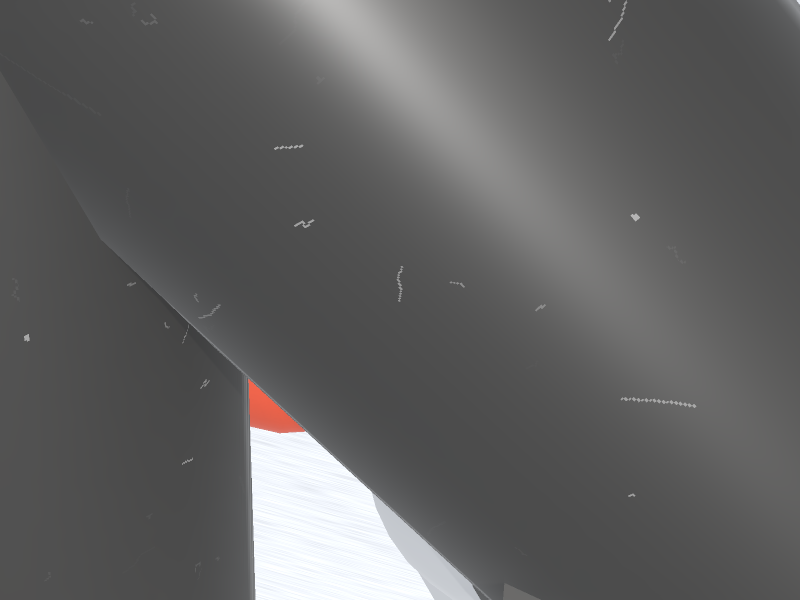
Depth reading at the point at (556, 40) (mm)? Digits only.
215

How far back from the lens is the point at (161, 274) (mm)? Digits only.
232

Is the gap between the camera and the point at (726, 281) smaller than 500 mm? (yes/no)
yes

